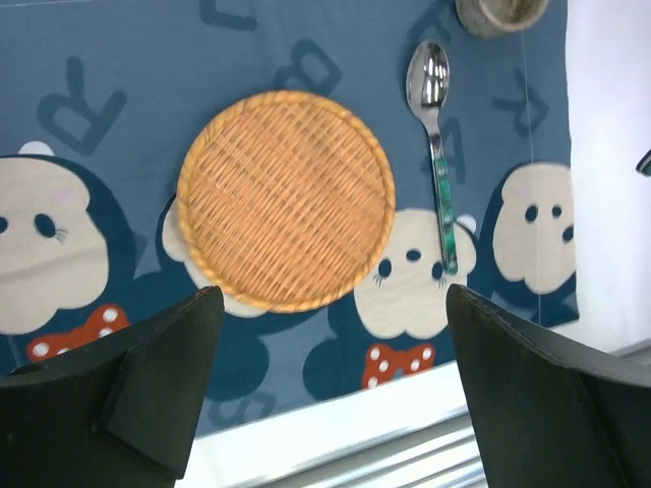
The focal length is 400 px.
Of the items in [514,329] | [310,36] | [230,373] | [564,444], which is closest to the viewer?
[564,444]

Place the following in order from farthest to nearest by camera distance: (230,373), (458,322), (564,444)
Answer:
1. (230,373)
2. (458,322)
3. (564,444)

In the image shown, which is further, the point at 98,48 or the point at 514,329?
the point at 98,48

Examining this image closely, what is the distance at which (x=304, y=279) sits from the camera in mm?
344

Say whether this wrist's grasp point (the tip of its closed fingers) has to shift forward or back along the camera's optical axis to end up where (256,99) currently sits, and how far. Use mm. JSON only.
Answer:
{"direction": "forward", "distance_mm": 150}

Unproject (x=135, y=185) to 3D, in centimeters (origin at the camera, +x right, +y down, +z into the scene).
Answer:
(-15.1, -4.6, 30.6)

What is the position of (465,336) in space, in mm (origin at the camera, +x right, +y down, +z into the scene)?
(43, 29, 126)

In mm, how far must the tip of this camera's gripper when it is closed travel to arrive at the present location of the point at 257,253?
194

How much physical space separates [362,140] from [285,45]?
3.83 inches

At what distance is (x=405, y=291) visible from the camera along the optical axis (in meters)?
0.39

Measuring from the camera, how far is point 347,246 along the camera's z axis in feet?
1.15

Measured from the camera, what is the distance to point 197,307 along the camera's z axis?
12.3 centimetres

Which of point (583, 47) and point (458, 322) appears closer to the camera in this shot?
point (458, 322)

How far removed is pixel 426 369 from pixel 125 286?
0.29 m

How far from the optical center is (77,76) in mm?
284

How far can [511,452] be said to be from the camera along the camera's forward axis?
94 mm

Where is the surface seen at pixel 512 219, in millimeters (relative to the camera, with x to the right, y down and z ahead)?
(184, -26, 402)

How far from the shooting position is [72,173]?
0.29m

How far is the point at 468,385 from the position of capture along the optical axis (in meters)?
0.12

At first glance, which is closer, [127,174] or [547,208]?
[127,174]

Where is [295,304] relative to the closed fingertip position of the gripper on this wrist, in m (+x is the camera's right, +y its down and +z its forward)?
(-0.031, 0.032, 0.189)

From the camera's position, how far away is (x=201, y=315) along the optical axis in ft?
0.41

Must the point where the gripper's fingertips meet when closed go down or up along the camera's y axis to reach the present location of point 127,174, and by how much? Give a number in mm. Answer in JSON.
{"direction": "up", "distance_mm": 73}

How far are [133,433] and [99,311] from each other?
0.27 metres

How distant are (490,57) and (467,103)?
0.05 meters

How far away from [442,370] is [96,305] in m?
0.33

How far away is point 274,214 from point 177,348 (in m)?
0.23
